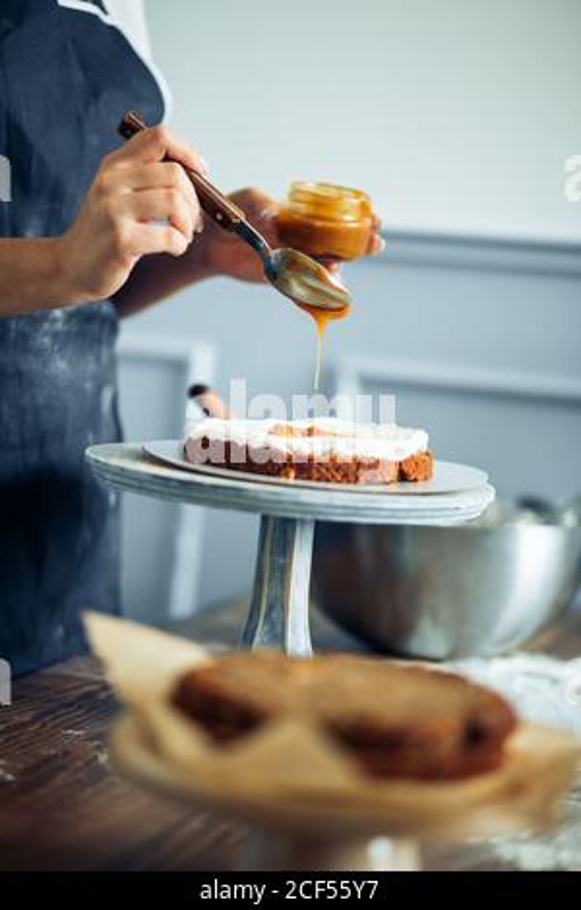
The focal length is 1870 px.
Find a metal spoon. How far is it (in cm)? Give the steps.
Position in the image: (274, 262)
Edges: (122, 121), (343, 310)
Apparent size = sqrt((343 - 122)^2 + (310 - 121)^2) = 291 px
True size: about 23.2 cm
Depth = focal length * true size / apparent size = 1870 * 23.2 / 291 = 149.1 cm
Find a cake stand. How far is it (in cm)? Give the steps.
Position in the image: (285, 521)
Edges: (91, 467), (479, 514)
Apparent size = sqrt((479 - 91)^2 + (514 - 467)^2) = 391 px
True size: about 28.1 cm
Depth = focal length * true size / apparent size = 1870 * 28.1 / 391 = 134.4 cm
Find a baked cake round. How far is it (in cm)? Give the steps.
Position in the image: (355, 709)
Edges: (181, 678), (510, 732)
Apparent size = sqrt((510 - 181)^2 + (732 - 678)^2) = 333 px
True size: about 17.7 cm
Depth = focal length * true size / apparent size = 1870 * 17.7 / 333 = 99.4 cm
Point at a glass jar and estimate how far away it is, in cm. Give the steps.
Position in the image: (326, 221)
Edges: (279, 212), (372, 229)
Apparent size = sqrt((372 - 279)^2 + (229 - 212)^2) = 95 px
True size: about 7.8 cm
Depth = focal length * true size / apparent size = 1870 * 7.8 / 95 = 153.5 cm
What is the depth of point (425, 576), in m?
1.740
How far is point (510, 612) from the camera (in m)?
1.767
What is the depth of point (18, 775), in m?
1.265
